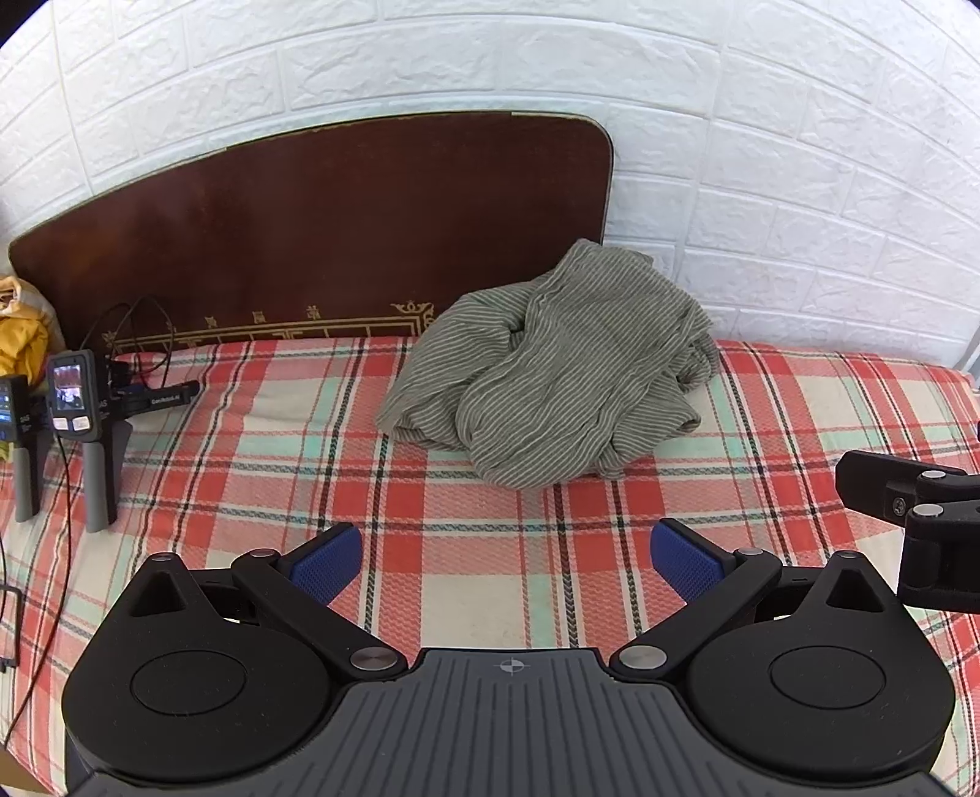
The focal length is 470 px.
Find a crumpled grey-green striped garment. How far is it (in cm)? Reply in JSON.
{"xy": [551, 381], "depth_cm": 35.6}
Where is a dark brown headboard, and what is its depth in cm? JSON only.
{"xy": [319, 240], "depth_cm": 40.6}
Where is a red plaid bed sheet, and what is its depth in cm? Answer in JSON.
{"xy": [490, 526], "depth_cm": 35.7}
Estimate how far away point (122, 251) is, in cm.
38.2
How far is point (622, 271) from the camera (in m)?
0.362
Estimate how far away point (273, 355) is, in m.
0.475
